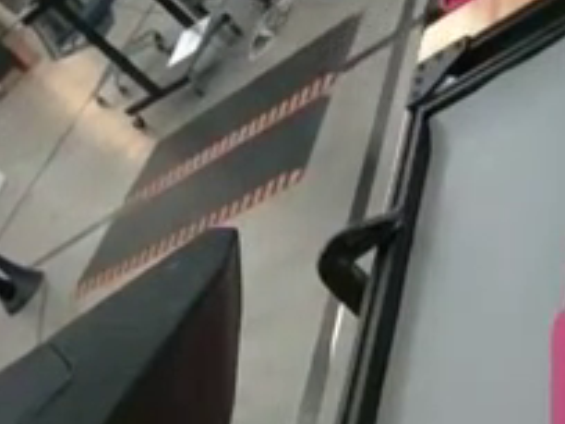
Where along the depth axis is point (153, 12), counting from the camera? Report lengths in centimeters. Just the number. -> 489.9
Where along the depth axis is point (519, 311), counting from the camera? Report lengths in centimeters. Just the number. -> 52.4
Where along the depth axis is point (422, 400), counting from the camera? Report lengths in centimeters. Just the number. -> 54.4
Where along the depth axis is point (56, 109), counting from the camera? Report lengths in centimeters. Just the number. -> 518.1
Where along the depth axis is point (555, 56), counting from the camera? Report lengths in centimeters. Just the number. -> 66.0
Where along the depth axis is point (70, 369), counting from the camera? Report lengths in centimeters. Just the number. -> 7.2
